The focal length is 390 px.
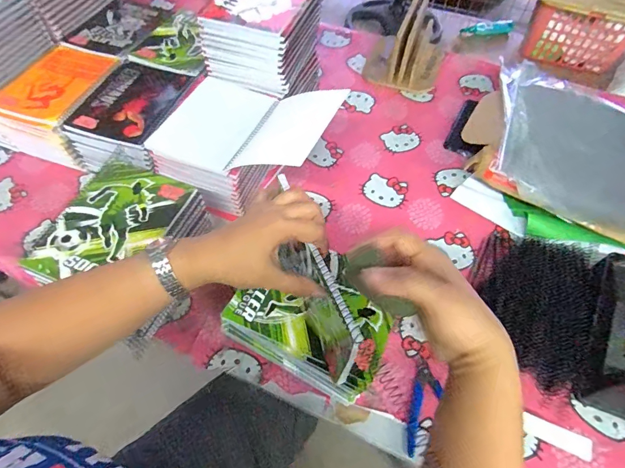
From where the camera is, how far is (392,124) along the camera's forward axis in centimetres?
82.8

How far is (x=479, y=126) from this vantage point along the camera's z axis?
0.72 meters

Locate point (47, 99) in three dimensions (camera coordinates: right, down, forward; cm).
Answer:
(-47.2, -24.0, 69.0)

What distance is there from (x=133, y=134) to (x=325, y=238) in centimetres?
45.4

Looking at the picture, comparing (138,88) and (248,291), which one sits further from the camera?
(138,88)

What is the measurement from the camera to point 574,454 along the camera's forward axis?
19.19 inches

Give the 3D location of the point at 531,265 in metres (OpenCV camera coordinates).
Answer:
(0.347, 0.051, 0.620)

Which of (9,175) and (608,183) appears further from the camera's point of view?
(9,175)

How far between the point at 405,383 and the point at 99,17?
0.95 metres

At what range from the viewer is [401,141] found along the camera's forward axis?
2.638 feet

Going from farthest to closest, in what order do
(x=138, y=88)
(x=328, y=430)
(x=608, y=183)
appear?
(x=328, y=430), (x=138, y=88), (x=608, y=183)

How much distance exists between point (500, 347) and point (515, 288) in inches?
13.90

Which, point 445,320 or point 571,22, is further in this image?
point 571,22

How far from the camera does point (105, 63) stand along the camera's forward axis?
75.3 cm

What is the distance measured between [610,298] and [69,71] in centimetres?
98.1

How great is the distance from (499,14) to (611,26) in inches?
17.19

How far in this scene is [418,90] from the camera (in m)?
0.89

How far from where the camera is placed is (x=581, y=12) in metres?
1.32

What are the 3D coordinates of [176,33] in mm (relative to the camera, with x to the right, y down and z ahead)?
(-284, -419, 810)

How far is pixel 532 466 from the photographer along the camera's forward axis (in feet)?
1.58

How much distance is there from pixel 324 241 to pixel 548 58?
1558mm

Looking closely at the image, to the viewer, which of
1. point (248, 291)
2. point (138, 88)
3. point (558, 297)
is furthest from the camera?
point (138, 88)

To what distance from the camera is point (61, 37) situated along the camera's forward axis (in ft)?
2.64
